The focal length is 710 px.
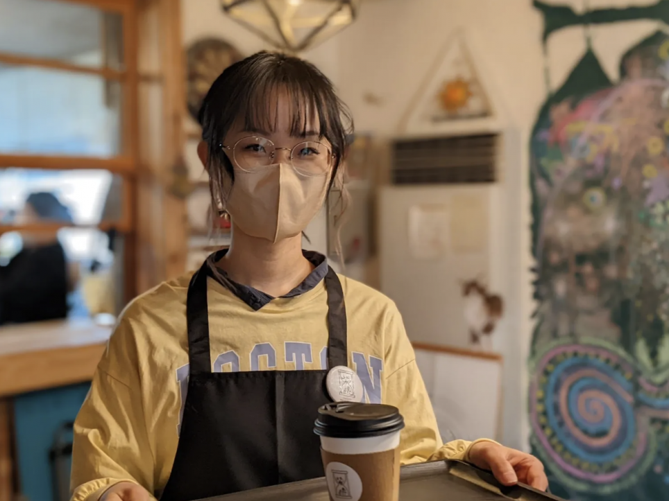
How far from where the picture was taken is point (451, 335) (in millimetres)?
3153

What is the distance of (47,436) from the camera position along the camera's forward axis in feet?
8.49

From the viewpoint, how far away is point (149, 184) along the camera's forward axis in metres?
3.25

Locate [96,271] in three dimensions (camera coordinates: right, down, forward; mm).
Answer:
(-1106, 100, 3293)

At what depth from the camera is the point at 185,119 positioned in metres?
3.23

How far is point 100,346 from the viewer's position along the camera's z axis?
8.83 feet

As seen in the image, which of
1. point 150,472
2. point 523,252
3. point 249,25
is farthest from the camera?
point 523,252

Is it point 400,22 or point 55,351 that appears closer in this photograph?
point 55,351

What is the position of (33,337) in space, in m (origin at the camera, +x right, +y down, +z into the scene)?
(-1.18, 0.34, 2.79)

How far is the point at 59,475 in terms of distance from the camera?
2.60 meters

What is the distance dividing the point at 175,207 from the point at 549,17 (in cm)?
180

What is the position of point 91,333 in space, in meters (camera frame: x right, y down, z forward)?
(-0.99, 0.34, 2.89)

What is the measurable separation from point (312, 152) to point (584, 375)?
84.1 inches

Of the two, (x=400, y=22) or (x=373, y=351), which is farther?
(x=400, y=22)

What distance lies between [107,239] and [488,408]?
1.85 meters

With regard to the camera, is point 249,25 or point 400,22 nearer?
point 249,25

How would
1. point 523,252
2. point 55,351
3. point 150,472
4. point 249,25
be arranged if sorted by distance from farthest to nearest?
point 523,252 > point 55,351 > point 249,25 > point 150,472

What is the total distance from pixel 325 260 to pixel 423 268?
207cm

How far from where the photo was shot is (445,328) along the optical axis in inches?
125

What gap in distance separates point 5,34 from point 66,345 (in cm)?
133

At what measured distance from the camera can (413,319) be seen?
3272 millimetres

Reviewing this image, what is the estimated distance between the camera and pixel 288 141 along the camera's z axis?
1100 millimetres

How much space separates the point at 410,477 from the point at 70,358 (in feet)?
6.28
